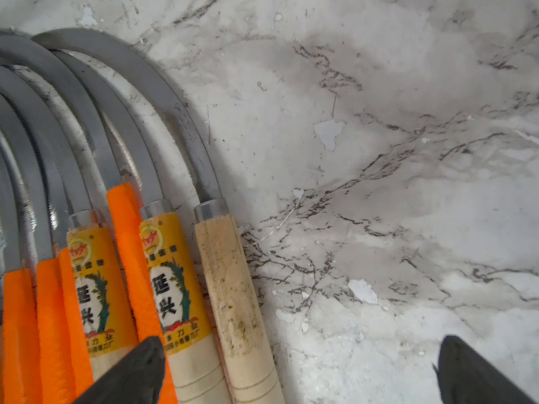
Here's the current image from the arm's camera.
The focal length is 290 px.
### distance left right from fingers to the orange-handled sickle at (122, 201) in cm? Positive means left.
10.1

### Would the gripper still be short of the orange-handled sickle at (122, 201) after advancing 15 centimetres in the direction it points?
Nope

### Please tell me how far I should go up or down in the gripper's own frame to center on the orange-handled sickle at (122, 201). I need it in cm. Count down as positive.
-0.9

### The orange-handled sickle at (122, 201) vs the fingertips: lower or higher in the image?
Higher

